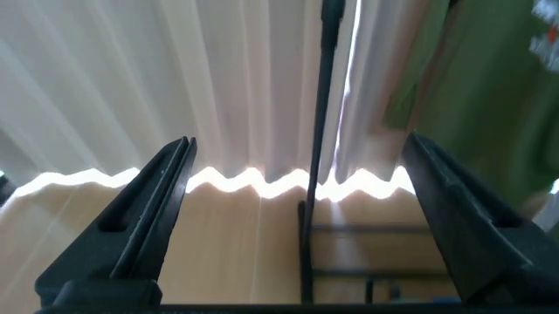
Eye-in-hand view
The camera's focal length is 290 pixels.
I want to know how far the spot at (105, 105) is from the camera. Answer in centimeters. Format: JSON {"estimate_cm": 87.3}
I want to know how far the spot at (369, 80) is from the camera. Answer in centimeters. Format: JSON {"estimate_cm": 74.3}
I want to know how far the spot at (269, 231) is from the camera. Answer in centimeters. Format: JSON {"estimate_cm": 101.5}
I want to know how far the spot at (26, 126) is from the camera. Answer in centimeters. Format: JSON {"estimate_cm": 97.9}
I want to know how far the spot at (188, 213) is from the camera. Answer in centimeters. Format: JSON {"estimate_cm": 108.4}
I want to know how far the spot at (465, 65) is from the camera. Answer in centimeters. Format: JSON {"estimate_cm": 67.8}
